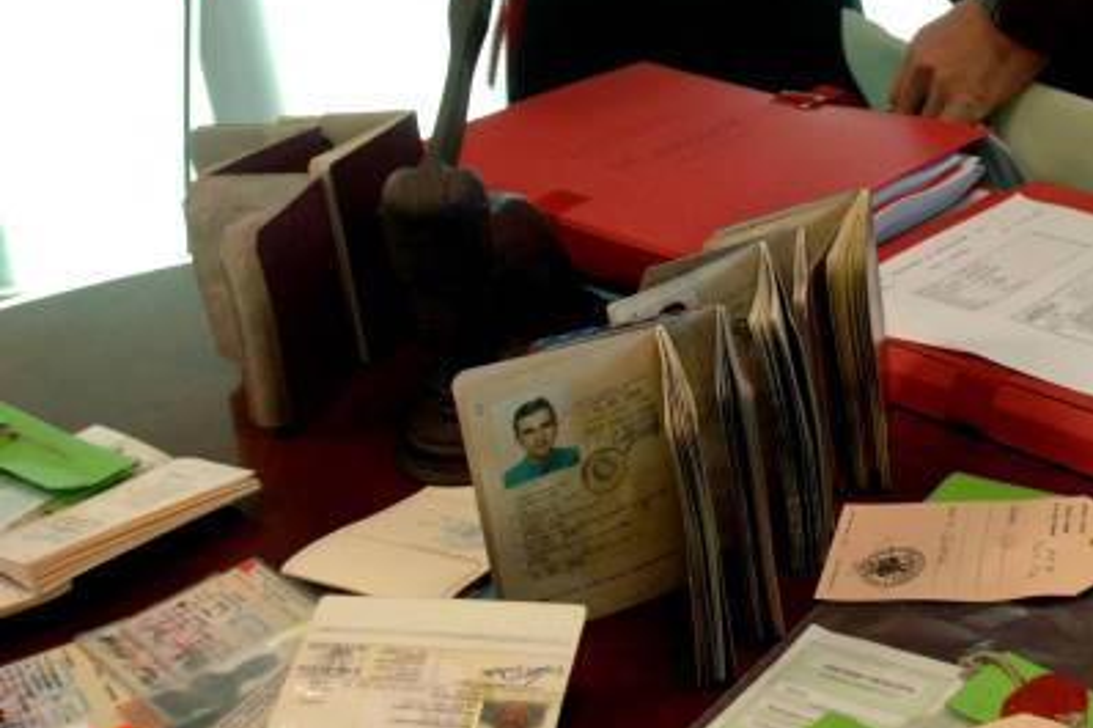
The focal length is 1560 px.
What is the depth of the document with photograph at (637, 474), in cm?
79.4
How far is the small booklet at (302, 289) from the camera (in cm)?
108.0
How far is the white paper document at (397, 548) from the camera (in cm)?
91.1
